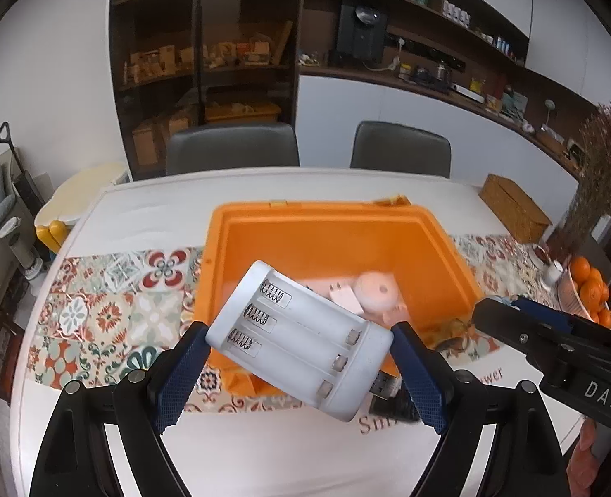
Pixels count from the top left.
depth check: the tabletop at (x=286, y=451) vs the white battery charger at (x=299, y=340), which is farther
The tabletop.

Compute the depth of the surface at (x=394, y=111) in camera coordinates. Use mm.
Approximately 1032 millimeters.

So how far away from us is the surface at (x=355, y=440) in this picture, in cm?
Approximately 23.9 centimeters.

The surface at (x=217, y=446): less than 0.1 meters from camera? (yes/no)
No.

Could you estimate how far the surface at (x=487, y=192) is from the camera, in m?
Approximately 0.690 meters.

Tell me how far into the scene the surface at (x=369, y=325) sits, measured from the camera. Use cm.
Approximately 11.1 centimeters.

